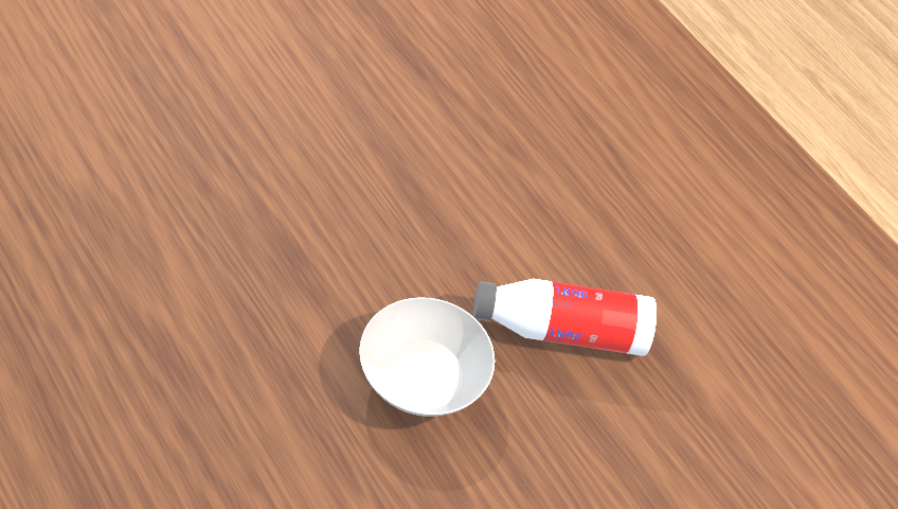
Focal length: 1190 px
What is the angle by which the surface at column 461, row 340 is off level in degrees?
52
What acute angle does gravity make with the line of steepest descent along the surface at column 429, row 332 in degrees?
41
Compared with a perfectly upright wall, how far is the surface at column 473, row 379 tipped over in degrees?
38
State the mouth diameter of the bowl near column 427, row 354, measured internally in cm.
10.0
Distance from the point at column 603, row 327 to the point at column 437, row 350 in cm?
13.0
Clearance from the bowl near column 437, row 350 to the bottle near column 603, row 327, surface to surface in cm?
1.0
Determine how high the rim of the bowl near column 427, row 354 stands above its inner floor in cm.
2.9
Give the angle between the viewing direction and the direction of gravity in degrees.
38
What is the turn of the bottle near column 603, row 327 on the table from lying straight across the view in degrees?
4
